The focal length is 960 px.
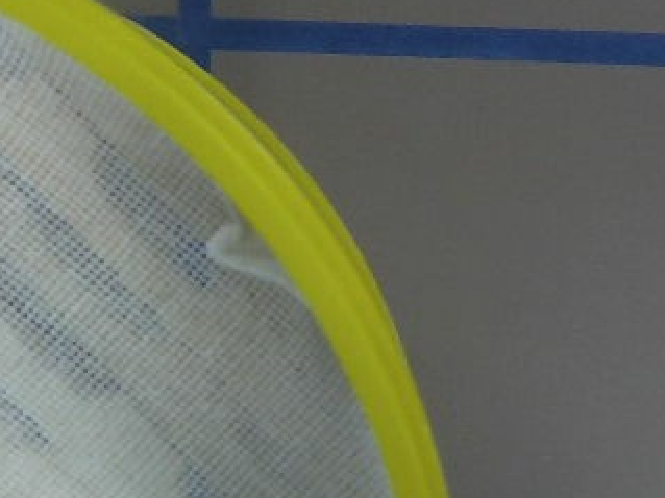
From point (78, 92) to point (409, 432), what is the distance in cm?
7.3

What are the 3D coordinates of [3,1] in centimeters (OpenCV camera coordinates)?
(-4.2, -3.1, 12.4)

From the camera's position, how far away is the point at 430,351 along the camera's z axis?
29.8 centimetres

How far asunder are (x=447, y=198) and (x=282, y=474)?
0.155 metres

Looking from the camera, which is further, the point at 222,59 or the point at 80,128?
the point at 222,59

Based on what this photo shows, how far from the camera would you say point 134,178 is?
0.152 metres

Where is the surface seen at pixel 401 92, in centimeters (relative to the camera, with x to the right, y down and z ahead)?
(2.1, -4.8, 29.7)

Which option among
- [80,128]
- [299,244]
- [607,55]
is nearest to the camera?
[299,244]

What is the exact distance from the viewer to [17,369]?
16.2cm

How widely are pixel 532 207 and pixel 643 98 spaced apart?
4.8 cm

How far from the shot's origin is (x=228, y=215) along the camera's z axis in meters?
0.150

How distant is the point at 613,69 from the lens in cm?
29.5

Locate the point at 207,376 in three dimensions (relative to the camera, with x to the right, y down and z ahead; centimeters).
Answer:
(-2.0, 2.1, 15.8)

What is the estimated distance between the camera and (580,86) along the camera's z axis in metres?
0.296

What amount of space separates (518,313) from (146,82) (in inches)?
7.75

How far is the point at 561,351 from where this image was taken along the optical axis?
298 millimetres

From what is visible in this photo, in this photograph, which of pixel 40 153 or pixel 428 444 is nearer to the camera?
pixel 428 444

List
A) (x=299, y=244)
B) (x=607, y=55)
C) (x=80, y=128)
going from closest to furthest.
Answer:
1. (x=299, y=244)
2. (x=80, y=128)
3. (x=607, y=55)

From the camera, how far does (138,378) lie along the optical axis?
0.160 meters

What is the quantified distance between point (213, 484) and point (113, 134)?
0.060 meters

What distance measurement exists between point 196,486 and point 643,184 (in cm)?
18.9

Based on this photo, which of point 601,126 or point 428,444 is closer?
point 428,444

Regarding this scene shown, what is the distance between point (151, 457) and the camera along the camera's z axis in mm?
162
